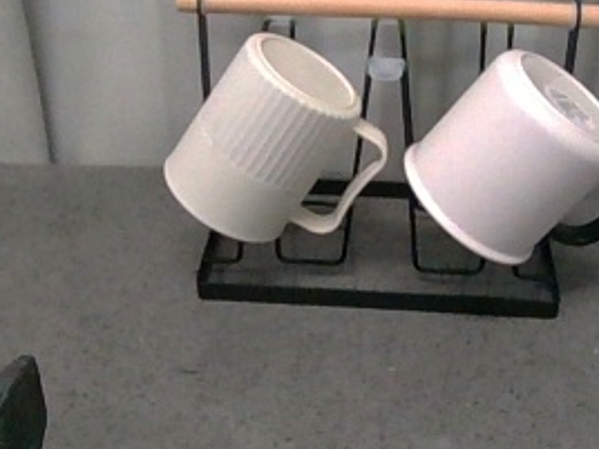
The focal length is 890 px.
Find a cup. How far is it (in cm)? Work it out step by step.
Position in the image: (280, 115)
Edge pixels: (225, 232), (337, 70)
Size in pixels = sqrt((337 - 225)^2 + (232 - 70)^2) = 197 px
Actual size: about 11.8 cm
Distance = focal length * actual size / size in pixels = 890 * 11.8 / 197 = 53.3 cm
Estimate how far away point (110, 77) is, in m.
0.684
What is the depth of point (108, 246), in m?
0.617
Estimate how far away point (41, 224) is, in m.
0.640
